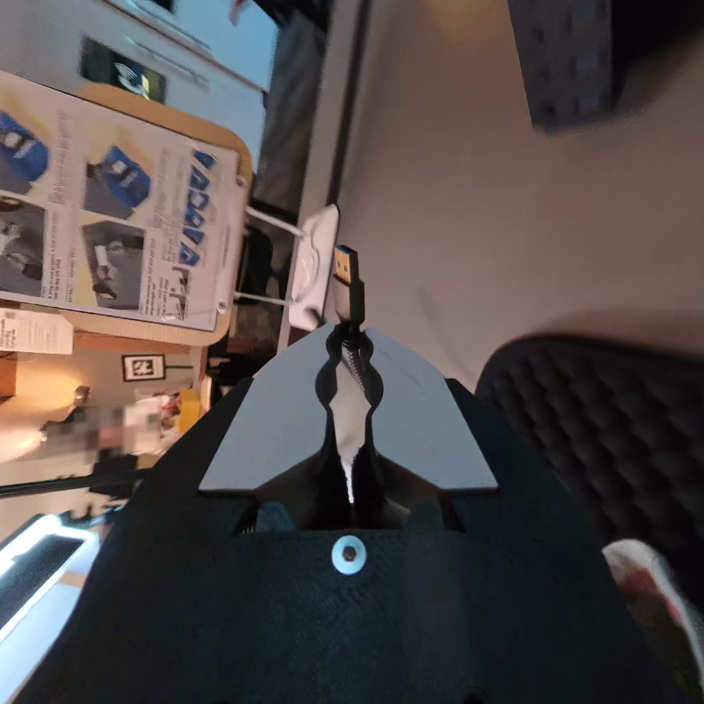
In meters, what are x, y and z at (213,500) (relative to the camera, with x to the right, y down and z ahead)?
(-0.029, 0.031, 0.062)

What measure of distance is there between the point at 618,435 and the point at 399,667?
18.6 cm

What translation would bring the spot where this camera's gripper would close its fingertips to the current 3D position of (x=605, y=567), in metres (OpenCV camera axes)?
(0.045, 0.047, -0.092)

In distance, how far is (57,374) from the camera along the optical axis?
16.245ft

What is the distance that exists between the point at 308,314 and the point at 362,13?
1.759 ft

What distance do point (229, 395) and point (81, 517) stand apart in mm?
860

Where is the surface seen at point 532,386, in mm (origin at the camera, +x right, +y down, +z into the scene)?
(123, 23, 202)

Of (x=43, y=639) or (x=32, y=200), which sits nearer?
(x=32, y=200)

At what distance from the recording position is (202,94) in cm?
381.9

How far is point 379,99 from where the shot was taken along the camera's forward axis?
0.444m

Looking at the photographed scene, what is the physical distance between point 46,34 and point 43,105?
4878 millimetres

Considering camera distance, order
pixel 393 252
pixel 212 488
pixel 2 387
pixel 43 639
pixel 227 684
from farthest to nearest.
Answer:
pixel 2 387, pixel 43 639, pixel 393 252, pixel 212 488, pixel 227 684

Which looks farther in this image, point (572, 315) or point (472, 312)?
point (472, 312)

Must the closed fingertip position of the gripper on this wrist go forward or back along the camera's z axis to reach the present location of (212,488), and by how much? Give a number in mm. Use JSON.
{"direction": "back", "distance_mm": 80}

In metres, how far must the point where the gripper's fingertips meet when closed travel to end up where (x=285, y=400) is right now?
0.065

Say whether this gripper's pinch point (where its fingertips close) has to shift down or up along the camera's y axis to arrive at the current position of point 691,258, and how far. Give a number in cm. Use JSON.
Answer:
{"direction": "up", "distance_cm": 4.1}

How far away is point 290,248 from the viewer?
9.069ft

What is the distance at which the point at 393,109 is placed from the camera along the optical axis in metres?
0.408

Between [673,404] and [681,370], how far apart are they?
0.055ft

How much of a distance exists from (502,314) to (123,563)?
26.4cm

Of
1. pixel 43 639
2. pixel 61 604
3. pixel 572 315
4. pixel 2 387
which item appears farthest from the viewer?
pixel 2 387

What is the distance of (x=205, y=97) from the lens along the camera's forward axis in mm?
3837

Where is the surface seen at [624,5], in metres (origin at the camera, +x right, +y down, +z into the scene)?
(0.166, -0.211, 0.180)

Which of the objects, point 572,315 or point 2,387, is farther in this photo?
point 2,387

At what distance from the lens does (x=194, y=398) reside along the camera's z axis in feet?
6.169

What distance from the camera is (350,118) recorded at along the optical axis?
20.35 inches

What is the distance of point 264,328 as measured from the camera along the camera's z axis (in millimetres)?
3185
